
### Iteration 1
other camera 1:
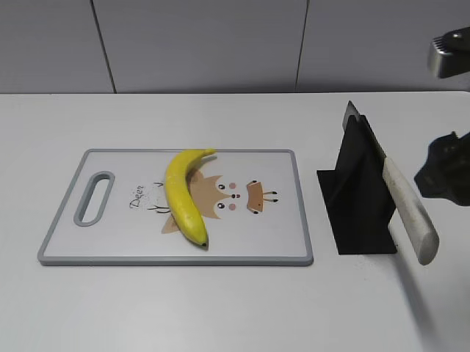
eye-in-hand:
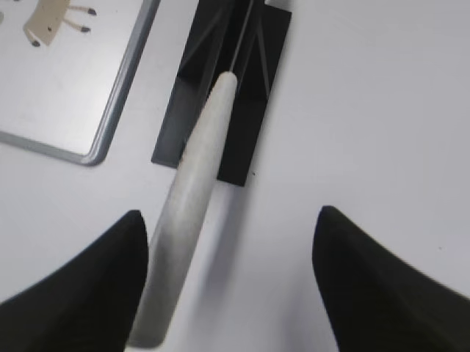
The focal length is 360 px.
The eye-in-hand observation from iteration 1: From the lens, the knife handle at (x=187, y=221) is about 0.150 m away.

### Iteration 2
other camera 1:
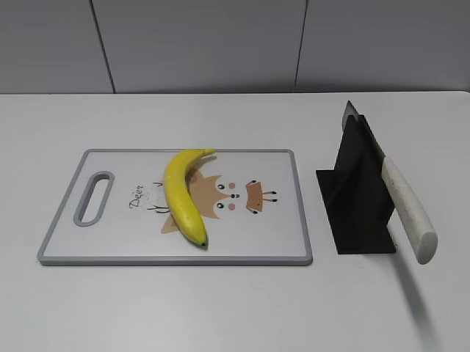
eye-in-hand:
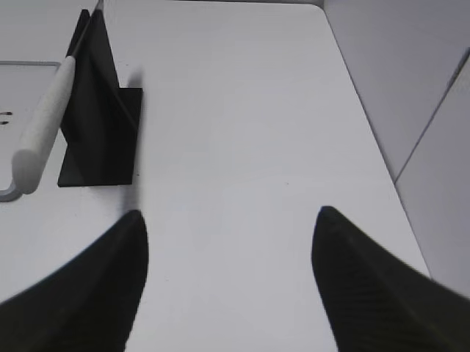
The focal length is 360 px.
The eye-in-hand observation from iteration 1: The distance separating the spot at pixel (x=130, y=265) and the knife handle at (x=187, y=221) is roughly 0.049 m.
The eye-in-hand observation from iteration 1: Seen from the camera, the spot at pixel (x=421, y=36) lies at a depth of 0.323 m.
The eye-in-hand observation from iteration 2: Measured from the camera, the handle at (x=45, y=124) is 0.259 m away.
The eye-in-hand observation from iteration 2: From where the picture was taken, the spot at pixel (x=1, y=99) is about 0.460 m away.
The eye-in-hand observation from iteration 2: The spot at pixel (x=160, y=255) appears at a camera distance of 0.360 m.
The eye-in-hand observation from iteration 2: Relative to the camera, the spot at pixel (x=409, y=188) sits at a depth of 0.406 m.
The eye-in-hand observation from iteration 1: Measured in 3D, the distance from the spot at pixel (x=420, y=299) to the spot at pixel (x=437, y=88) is 0.304 m.
